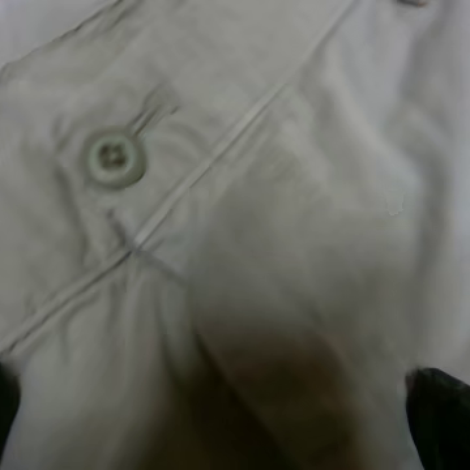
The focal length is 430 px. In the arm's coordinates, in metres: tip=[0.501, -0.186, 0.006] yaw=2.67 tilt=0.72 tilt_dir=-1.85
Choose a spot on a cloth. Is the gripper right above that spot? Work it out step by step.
Cloth: pixel (396, 189)
Going straight down, the gripper lands at: (218, 379)
Gap right in the picture ≈ 0.050 m
Gap up in the picture ≈ 0.050 m
Picture right, in the arm's axes = (cos(yaw), sin(yaw)) = (cos(2.67), sin(2.67)) = (-0.891, 0.454)
Picture up, in the arm's axes = (-sin(yaw), cos(yaw)) = (-0.454, -0.891)
Move = gap right × picture right + gap up × picture up = 0.050 × (-0.891, 0.454) + 0.050 × (-0.454, -0.891) = (-0.067, -0.022) m
Goal = tip + move = (0.501, -0.186) + (-0.067, -0.022) = (0.434, -0.208) m
Length of the move = √((-0.067)² + (-0.022)²) = 0.071 m
Lined up (within 0.02 m)? 0.071 ≥ 0.02, so no
